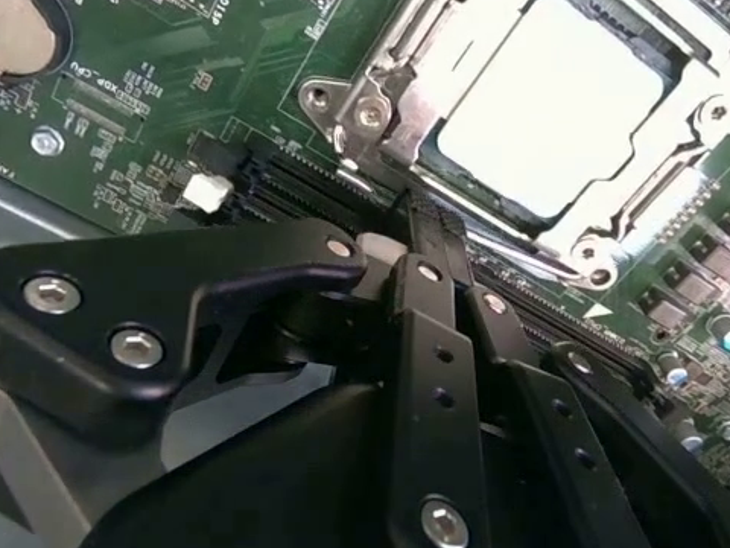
Operator: How far from the camera would you say the green motherboard at (242, 25) is?
Robot: 13.9 cm
Operator: When you look at this picture and think about how far things are from the camera, which would you say is nearer, the spot at pixel (67, 270) or the cpu at (549, 107)?
Robot: the spot at pixel (67, 270)
Operator: camera to the spot at pixel (189, 130) distance pls
Robot: 15.3 cm
Operator: Work out how much farther the spot at pixel (88, 130) lies from the camera than the spot at pixel (557, 9) does.
Robot: 2.4 cm
Operator: How far back from the lens is the spot at pixel (241, 67)?
Robot: 14.4 cm
Operator: Compute the depth of the spot at pixel (548, 490) in camera coordinates.
Robot: 8.0 cm
Operator: What is the depth value of the spot at pixel (73, 395)?
Robot: 6.8 cm
